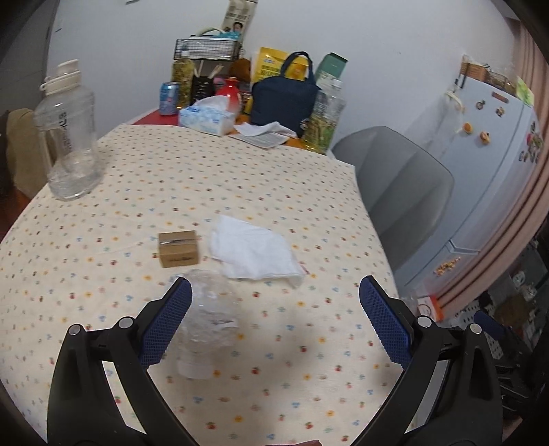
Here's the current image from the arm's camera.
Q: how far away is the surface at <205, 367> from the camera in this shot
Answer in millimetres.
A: 152 millimetres
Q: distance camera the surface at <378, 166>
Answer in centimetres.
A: 67.9 centimetres
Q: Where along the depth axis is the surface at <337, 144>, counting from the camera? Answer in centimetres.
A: 74.0 centimetres
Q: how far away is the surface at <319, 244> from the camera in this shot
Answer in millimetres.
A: 315 millimetres
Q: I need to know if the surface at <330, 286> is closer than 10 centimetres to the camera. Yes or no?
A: no
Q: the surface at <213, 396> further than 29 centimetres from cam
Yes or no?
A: no
